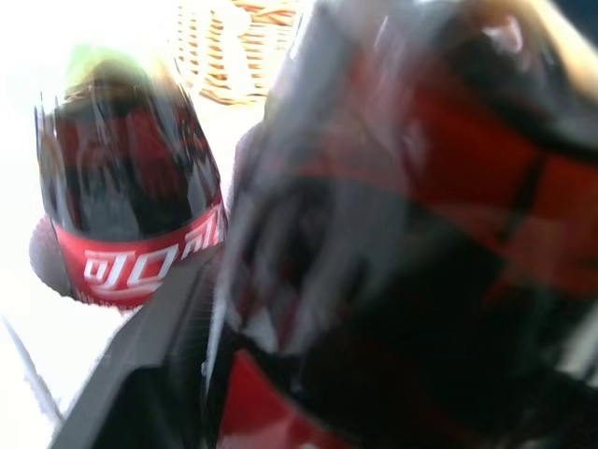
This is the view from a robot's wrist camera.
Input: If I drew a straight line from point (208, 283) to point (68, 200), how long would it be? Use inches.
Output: 1.9 inches
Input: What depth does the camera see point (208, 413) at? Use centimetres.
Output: 6.5 centimetres
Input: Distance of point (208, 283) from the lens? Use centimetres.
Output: 7.3 centimetres
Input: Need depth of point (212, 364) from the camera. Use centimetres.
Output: 6.5 centimetres
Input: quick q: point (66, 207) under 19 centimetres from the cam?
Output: yes
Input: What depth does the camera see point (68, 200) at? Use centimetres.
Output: 9.1 centimetres
